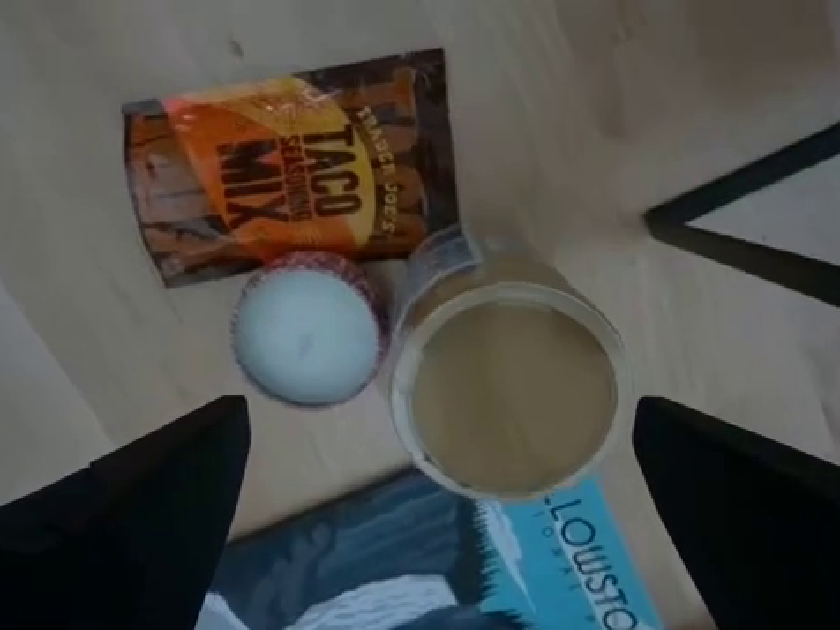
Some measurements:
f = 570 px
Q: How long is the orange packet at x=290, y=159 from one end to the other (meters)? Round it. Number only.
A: 0.13
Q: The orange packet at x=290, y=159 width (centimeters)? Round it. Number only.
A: 7
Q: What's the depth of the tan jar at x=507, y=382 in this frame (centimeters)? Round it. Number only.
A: 14
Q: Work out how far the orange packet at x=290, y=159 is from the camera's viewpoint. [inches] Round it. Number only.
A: 9
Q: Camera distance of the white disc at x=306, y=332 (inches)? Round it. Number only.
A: 9
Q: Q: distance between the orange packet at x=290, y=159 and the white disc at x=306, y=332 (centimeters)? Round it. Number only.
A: 7
